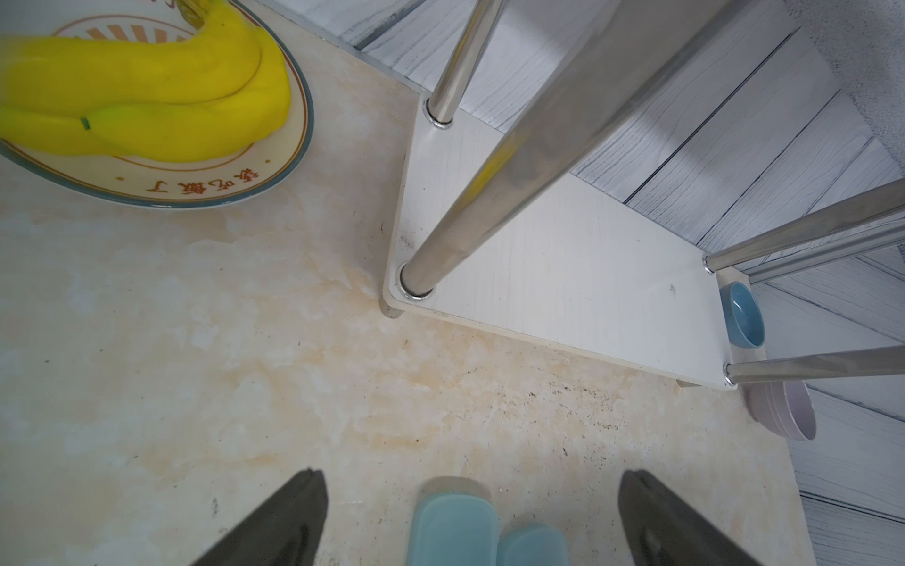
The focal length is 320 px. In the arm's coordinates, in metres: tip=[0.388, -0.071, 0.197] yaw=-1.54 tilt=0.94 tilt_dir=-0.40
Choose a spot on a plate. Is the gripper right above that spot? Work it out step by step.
Plate: at (127, 179)
Going straight down, the gripper lands at: (345, 447)
Error right in the picture ≈ -0.160 m
Error up in the picture ≈ 0.157 m
Picture right, in the arm's axes = (cos(yaw), sin(yaw)) = (cos(-1.54), sin(-1.54)) = (0.031, -1.000)
Picture up, in the arm's axes = (-sin(yaw), cos(yaw)) = (1.000, 0.031)
Move = error right * picture right + error up * picture up = -0.160 * (0.031, -1.000) + 0.157 * (1.000, 0.031) = (0.152, 0.165) m
Target = tip + move = (0.388, -0.071) + (0.152, 0.165) = (0.540, 0.094) m
Distance to move = sqrt(0.152^2 + 0.165^2) = 0.224 m
Lined up (within 0.02 m)? 0.224 >= 0.02, so no
